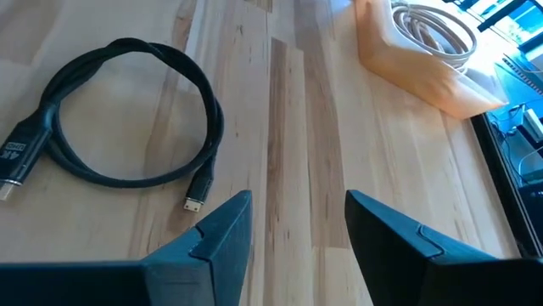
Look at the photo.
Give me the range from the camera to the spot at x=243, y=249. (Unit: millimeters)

It's about 87 millimeters away.

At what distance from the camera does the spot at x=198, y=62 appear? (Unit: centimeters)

Roughly 25.6 centimeters from the viewpoint.

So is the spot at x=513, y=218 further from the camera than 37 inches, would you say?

No.

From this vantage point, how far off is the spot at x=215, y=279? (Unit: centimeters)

6.0 centimeters or so.

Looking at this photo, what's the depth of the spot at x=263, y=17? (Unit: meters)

Roughly 0.329 meters.

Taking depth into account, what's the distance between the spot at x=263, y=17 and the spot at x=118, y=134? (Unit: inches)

8.7 inches

